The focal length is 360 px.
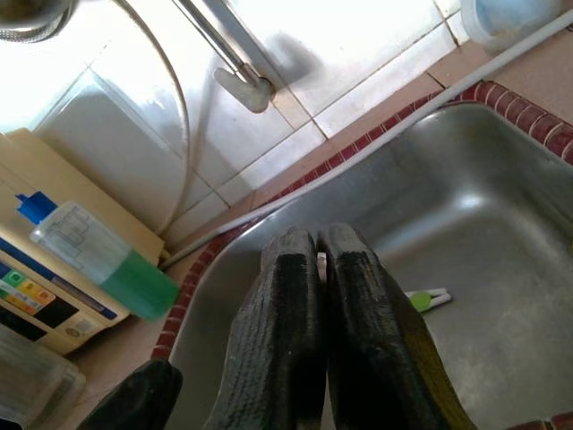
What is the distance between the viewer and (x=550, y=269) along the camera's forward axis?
31.8 centimetres

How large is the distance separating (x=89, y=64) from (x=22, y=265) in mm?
265

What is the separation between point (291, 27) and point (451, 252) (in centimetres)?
32.4

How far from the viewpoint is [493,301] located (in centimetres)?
34.2

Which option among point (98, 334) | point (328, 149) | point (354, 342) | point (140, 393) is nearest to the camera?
point (354, 342)

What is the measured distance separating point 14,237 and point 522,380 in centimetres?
51.1

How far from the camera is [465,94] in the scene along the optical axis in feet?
1.129

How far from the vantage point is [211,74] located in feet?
1.509

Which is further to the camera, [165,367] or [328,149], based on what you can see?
[328,149]

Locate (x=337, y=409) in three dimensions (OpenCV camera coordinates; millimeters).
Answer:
(9, 36, 64)

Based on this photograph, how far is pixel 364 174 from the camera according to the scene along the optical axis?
418 millimetres

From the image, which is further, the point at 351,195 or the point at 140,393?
the point at 351,195

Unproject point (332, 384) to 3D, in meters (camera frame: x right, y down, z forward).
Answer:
(0.009, 0.032, 0.065)

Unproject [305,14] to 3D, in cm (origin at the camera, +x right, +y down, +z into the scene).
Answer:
(2.4, -22.7, 41.9)

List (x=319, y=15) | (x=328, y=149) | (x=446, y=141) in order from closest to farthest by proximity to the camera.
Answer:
(x=446, y=141)
(x=319, y=15)
(x=328, y=149)

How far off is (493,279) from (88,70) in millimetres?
547

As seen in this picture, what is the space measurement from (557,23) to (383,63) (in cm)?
17.8

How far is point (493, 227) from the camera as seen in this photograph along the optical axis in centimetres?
39.0

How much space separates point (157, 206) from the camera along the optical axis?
57.5cm

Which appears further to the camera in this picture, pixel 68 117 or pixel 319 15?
pixel 68 117

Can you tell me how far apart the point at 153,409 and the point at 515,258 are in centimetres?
35.0

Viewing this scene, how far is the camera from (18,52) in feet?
1.541

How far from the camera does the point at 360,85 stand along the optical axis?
0.455 m
